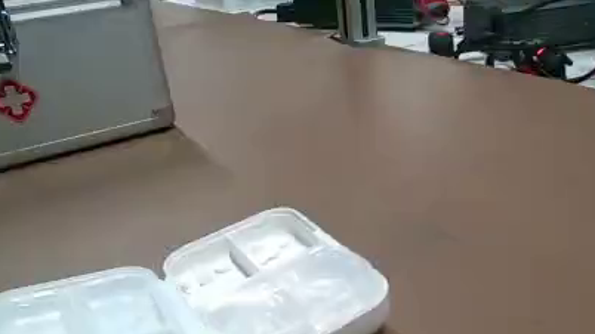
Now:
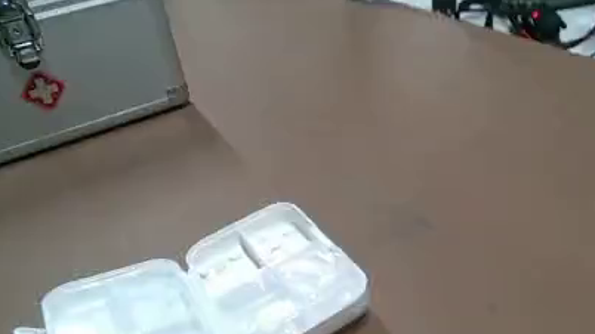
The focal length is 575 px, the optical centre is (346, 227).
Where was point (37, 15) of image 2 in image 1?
[13, 16]
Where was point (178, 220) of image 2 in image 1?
[155, 234]
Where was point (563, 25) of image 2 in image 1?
[568, 62]
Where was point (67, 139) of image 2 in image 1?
[36, 157]
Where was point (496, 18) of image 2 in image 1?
[496, 59]
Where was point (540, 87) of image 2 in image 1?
[554, 114]
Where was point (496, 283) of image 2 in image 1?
[539, 296]
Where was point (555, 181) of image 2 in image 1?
[588, 195]
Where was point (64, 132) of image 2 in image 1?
[33, 148]
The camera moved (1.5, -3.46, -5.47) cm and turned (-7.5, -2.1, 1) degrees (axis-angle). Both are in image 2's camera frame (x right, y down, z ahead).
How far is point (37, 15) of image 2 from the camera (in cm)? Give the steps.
Match in image 1: (13, 16)
Lens distortion: small
With the camera's turn undone = (13, 16) rotated by (7.5, 2.1, -1) degrees = (18, -63)
Parallax in y = -63 − 15 = -78 px
Pixels from centre = -63 − 227 = -290 px
Depth = (focal length × move down − pixels from centre × move ahead) ÷ parallax = (575 × (-3.46) − (-290) × (-5.47)) ÷ (-78) = (-1989.5 − 1586.3) ÷ (-78) = -3575.8 ÷ (-78) = 45.8 cm
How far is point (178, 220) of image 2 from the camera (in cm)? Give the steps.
Match in image 1: (155, 234)
Lens distortion: small
With the camera's turn undone = (155, 234) rotated by (7.5, 2.1, -1) degrees = (176, 162)
Parallax in y = 162 − 220 = -58 px
Pixels from centre = 162 − 227 = -65 px
Depth = (focal length × move down − pixels from centre × move ahead) ÷ parallax = (575 × (-3.46) − (-65) × (-5.47)) ÷ (-58) = (-1989.5 − 355.55) ÷ (-58) = -2345.05 ÷ (-58) = 40.4 cm
